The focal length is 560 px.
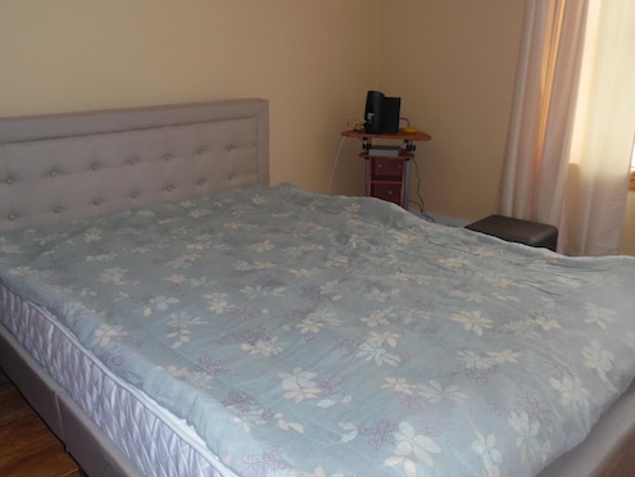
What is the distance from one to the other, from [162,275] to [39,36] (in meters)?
1.34

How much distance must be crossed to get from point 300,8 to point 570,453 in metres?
2.93

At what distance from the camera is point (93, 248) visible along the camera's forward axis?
2.17m

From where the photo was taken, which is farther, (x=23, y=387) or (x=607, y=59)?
(x=607, y=59)

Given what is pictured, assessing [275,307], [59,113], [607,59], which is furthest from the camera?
[607,59]

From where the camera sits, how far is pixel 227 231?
246 cm

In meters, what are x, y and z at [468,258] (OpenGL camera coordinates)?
(0.58, -0.08, -2.19)

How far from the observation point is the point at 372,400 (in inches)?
50.3

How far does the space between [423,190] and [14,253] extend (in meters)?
2.91

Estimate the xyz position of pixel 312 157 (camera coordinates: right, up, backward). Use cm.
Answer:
(-4, 57, -387)

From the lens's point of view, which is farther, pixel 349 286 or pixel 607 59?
pixel 607 59

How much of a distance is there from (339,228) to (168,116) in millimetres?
1089

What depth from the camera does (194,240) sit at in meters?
2.32

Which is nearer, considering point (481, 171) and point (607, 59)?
point (607, 59)

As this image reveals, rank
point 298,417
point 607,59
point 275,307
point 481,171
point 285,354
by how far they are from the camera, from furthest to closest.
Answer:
point 481,171, point 607,59, point 275,307, point 285,354, point 298,417

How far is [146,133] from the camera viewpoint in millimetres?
2744

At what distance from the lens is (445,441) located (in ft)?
3.83

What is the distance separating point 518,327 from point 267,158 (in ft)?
6.79

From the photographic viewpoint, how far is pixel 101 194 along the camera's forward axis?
266cm

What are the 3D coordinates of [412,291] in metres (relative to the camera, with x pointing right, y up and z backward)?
(0.31, -0.18, -1.87)

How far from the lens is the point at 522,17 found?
3.35m

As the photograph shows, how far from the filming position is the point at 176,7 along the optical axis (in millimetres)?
2884

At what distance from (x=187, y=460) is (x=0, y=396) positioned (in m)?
1.45
